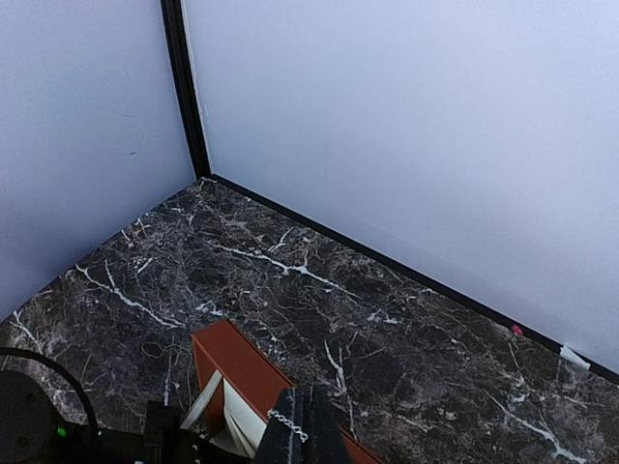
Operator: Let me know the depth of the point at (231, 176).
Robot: 73.1 centimetres from the camera.
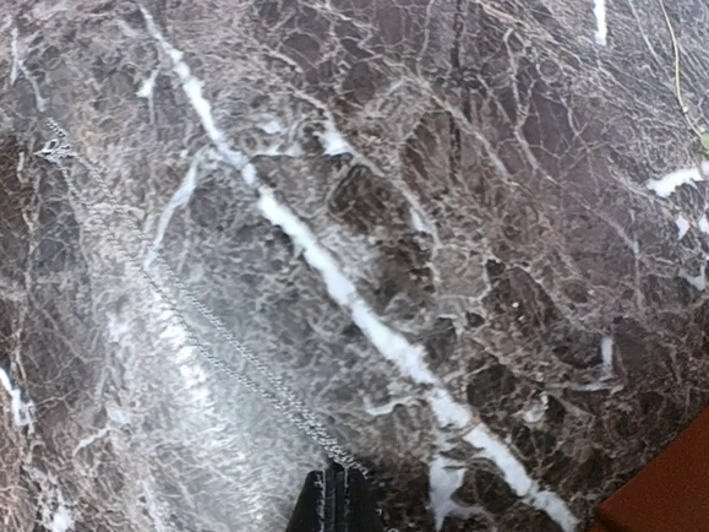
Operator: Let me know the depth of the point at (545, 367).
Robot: 9.8 centimetres from the camera.
